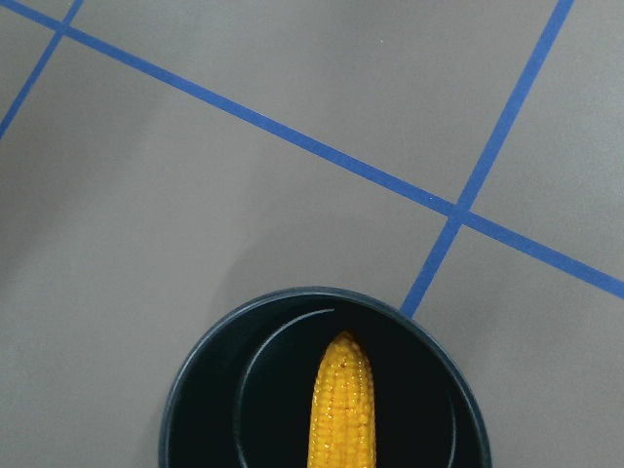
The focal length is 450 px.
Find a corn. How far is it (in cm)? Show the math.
Pixel: (343, 400)
Edges: (313, 399), (373, 399)
Size in pixels = 373 - 313 = 60 px
True size: about 3.7 cm
Depth = focal length * true size / size in pixels = 450 * 3.7 / 60 = 27.8 cm
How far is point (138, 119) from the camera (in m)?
0.39
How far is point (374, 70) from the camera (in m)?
0.35
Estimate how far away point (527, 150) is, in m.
0.31
